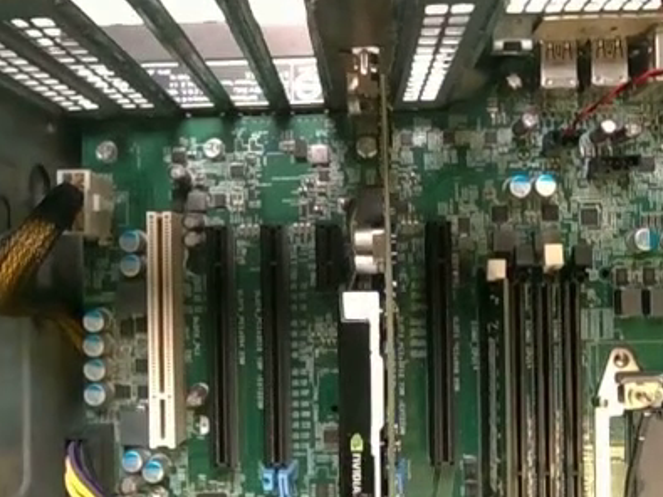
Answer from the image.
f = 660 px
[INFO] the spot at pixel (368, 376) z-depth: 182 millimetres
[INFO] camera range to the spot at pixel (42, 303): 223 millimetres
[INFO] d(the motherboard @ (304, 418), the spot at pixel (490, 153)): 123 millimetres
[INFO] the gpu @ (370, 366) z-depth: 182 millimetres
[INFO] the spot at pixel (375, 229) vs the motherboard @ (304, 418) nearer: the spot at pixel (375, 229)
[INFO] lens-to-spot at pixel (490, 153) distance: 251 millimetres
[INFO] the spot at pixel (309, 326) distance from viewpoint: 250 millimetres
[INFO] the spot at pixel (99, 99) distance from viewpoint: 231 millimetres
